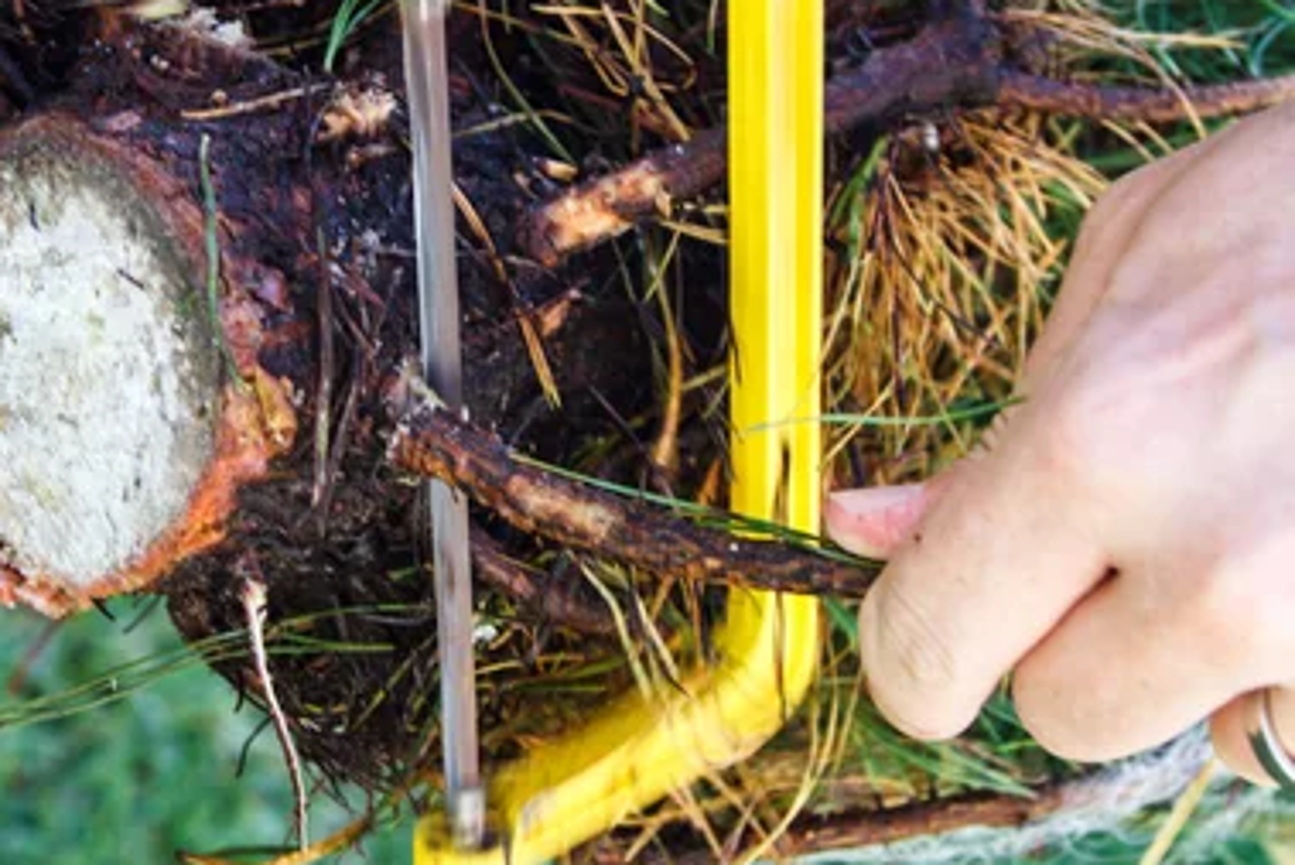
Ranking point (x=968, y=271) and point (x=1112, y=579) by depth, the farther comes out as point (x=968, y=271).
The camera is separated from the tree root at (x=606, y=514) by 454 mm.
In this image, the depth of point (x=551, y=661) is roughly 505 mm.
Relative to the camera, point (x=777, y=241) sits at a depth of 466 mm.
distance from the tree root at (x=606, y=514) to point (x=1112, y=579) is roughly 75 mm
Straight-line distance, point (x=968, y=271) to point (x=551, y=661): 97 mm.
